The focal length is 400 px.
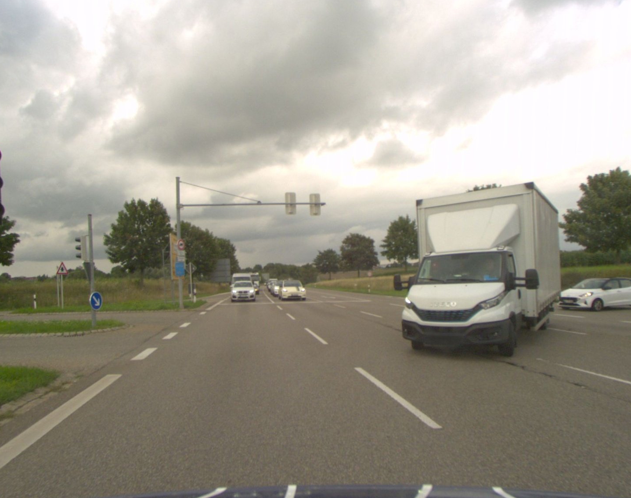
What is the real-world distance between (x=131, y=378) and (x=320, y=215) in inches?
742

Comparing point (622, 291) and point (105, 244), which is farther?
point (105, 244)

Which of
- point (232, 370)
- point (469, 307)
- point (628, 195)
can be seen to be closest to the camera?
point (232, 370)

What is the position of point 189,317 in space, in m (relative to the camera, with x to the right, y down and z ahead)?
(-5.98, 3.22, 18.21)

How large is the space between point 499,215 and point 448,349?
3319 mm

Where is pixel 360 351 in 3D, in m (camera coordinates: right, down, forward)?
(1.01, 2.36, 9.04)

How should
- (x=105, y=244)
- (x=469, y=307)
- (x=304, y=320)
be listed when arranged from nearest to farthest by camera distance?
(x=469, y=307) → (x=304, y=320) → (x=105, y=244)

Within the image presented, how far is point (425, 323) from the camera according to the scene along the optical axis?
818cm

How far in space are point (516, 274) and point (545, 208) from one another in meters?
2.50

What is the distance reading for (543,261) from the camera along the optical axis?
10122mm

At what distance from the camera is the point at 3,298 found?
30215 mm

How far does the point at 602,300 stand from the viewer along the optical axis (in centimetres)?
1838

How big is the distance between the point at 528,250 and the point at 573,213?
37918 mm

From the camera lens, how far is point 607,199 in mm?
37776

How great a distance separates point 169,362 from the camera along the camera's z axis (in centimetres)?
800

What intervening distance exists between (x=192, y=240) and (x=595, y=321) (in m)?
54.6

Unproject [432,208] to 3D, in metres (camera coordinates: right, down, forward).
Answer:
(2.97, -1.00, 10.61)

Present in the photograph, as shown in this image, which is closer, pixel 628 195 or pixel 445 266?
pixel 445 266

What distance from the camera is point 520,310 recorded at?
9206 mm

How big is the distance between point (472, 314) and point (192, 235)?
58.0 m

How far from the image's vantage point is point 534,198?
9.39 m

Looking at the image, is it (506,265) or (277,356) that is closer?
(277,356)

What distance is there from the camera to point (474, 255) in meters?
9.12
